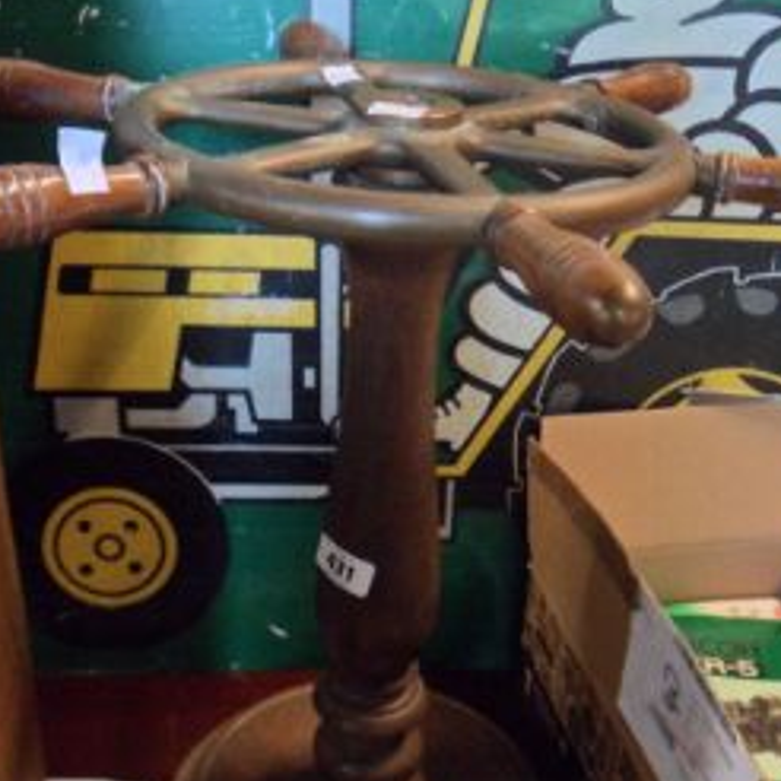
The distance separating the wooden pedestal stand seen at (x=369, y=757) and the wheel rim seen at (x=407, y=144) is roughly 0.48m.
Looking at the wheel rim seen at (x=407, y=144) and point (x=722, y=439), the camera sits closer to the wheel rim seen at (x=407, y=144).
Between the white paper tag seen at (x=690, y=747) and point (x=77, y=744), the more distant from the lens is point (x=77, y=744).
The direct distance between point (x=722, y=439) and point (x=680, y=455) works out to 0.04m.
From where the picture was taken, point (x=680, y=455) is about 1.58m away.
The white paper tag seen at (x=690, y=747) and point (x=77, y=744) are 0.59m apart.
